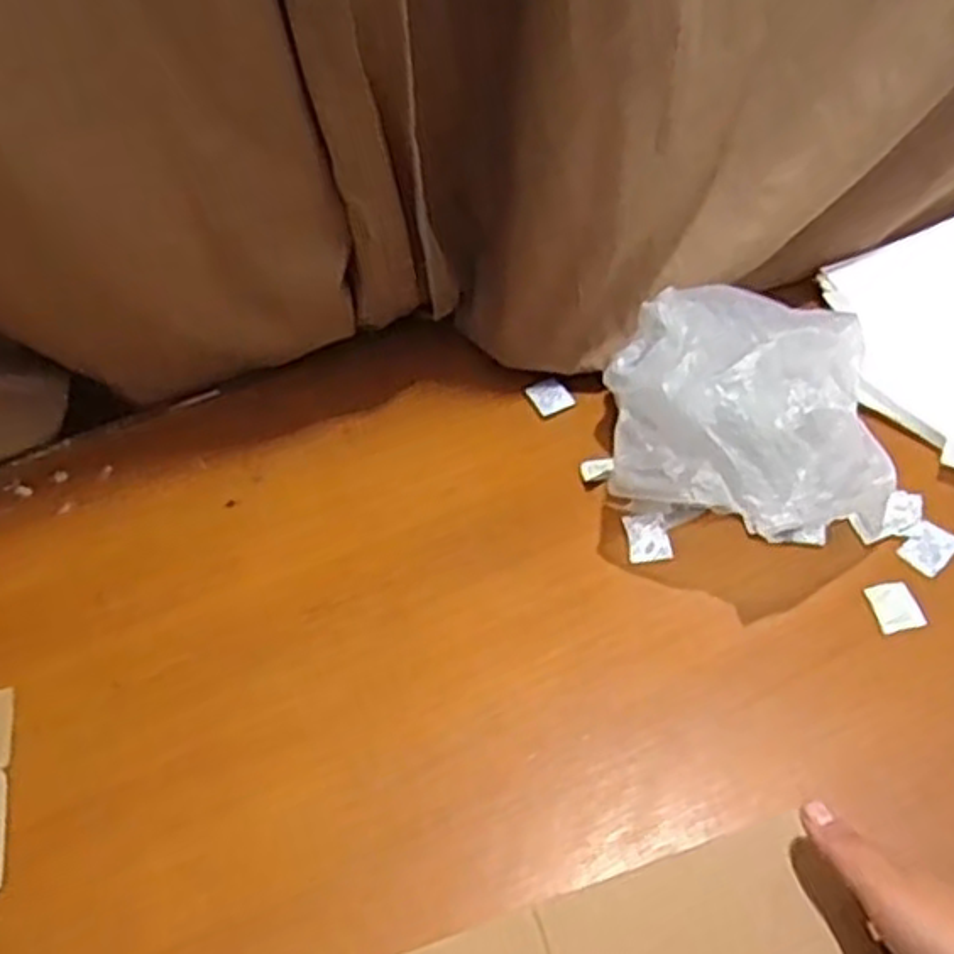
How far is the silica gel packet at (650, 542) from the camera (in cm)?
73.7
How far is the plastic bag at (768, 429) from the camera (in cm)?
72.2
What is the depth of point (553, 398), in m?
0.82
